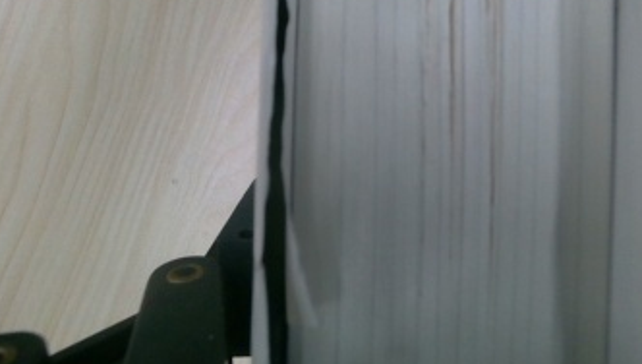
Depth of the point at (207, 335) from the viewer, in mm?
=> Approx. 62 millimeters.
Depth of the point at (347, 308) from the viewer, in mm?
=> Approx. 62 millimeters.
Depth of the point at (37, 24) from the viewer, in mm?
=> Approx. 257 millimeters.
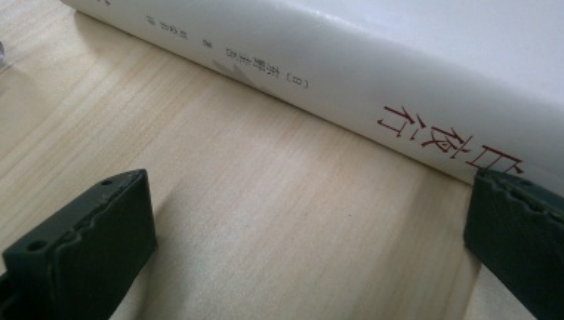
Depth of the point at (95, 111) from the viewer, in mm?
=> Approx. 115 millimeters.
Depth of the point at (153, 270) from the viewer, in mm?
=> Approx. 91 millimeters.
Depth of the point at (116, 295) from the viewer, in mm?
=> Approx. 68 millimeters.
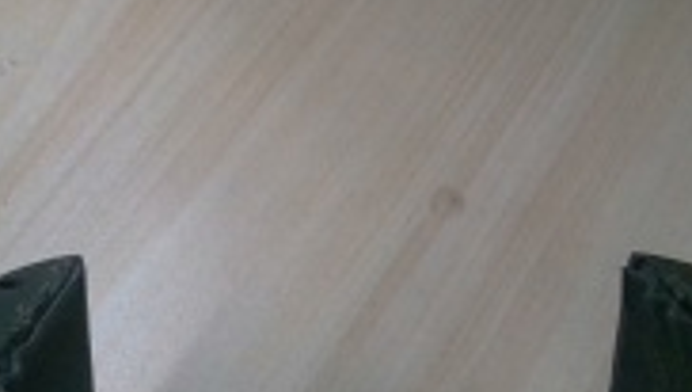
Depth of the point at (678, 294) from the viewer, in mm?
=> Approx. 89 millimeters.
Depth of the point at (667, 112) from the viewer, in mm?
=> Approx. 168 millimeters.
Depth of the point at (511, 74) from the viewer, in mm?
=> Approx. 167 millimeters.
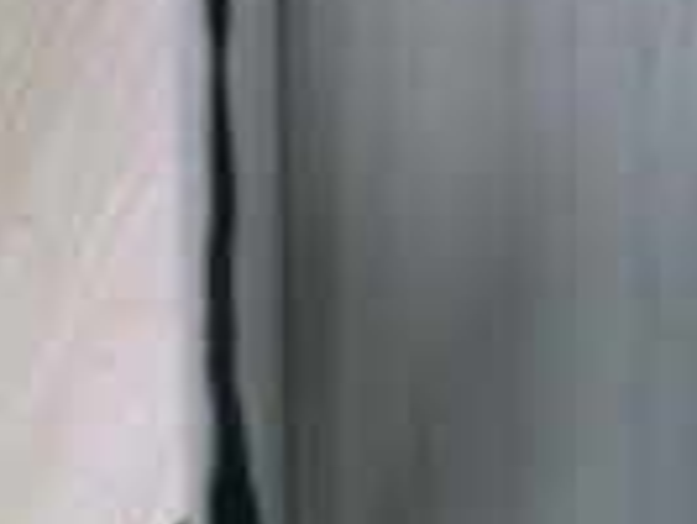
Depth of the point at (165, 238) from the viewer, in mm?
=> Approx. 258 millimeters.
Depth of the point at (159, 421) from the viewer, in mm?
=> Approx. 256 millimeters.
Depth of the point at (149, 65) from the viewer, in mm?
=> Approx. 260 millimeters.
